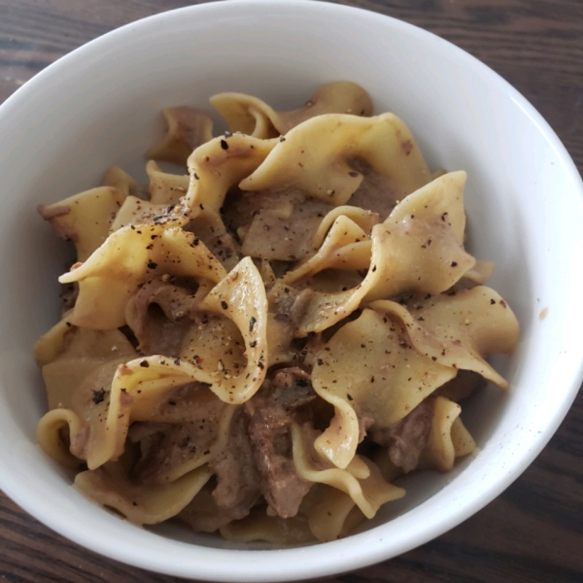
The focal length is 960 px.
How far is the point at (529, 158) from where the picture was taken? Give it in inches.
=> About 10.0 in
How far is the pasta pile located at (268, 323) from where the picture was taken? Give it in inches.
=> About 9.5 in
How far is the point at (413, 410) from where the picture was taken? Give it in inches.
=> About 9.6 in
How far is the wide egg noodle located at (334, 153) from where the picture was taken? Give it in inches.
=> About 10.8 in
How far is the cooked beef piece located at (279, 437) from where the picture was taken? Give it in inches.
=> About 9.4 in
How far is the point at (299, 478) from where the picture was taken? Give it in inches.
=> About 9.2 in
